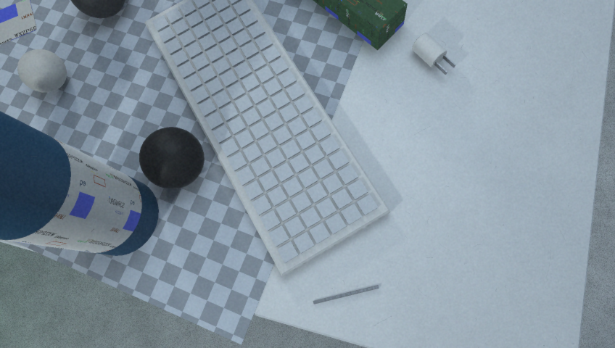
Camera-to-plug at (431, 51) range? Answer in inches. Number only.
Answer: 18.6
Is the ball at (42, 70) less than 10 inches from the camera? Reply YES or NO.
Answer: NO
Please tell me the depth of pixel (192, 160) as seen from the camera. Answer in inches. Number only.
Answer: 17.3
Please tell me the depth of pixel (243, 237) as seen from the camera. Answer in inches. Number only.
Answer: 18.2
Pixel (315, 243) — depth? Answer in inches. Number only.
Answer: 17.3
